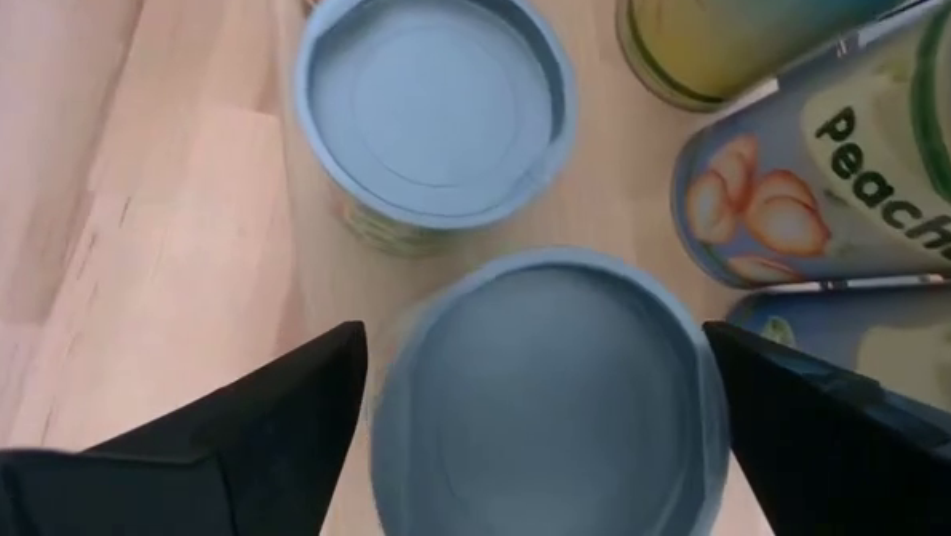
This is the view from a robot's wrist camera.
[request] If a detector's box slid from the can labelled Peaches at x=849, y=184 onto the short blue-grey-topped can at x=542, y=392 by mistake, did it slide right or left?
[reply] left
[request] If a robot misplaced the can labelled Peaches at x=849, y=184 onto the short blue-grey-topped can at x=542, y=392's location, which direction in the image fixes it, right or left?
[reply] right
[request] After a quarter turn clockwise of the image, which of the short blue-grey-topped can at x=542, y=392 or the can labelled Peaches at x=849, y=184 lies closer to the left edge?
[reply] the short blue-grey-topped can
